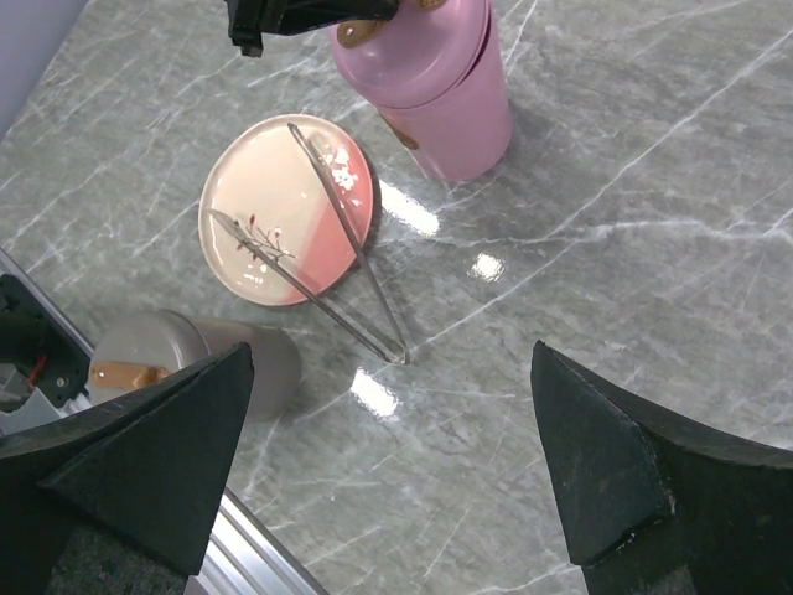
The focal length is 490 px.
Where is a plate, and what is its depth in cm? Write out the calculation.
Position in the image: (248, 186)
Endpoints: (236, 295), (335, 124)
Size in pixels = √((335 - 236)² + (295 - 124)²) = 198 px
Physical size ≈ 21.1 cm
Depth = focal length × physical size / size in pixels = 490 × 21.1 / 198 = 52.2 cm
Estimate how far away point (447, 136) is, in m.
0.387
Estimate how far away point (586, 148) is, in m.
0.454
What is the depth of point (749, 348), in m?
0.398
